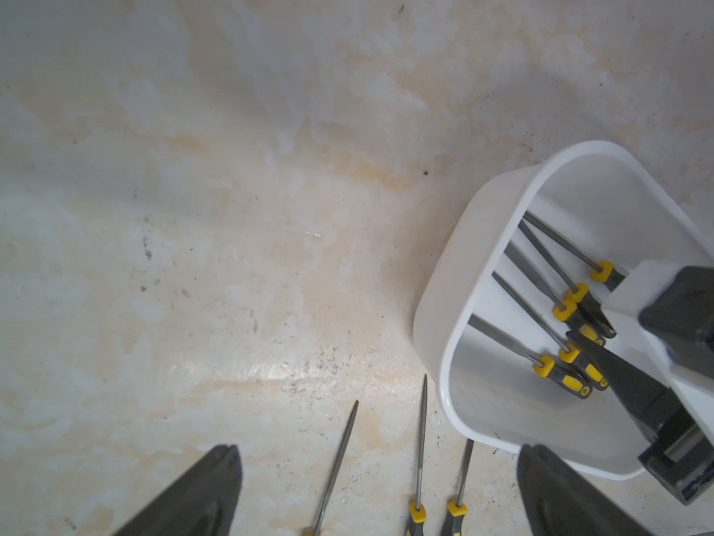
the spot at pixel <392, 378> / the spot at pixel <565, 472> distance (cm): 15
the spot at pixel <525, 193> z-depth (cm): 14
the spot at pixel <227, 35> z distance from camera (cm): 15
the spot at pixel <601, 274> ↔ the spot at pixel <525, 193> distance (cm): 16
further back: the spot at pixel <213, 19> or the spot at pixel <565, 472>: spot at pixel <213, 19>
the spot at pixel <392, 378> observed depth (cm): 22
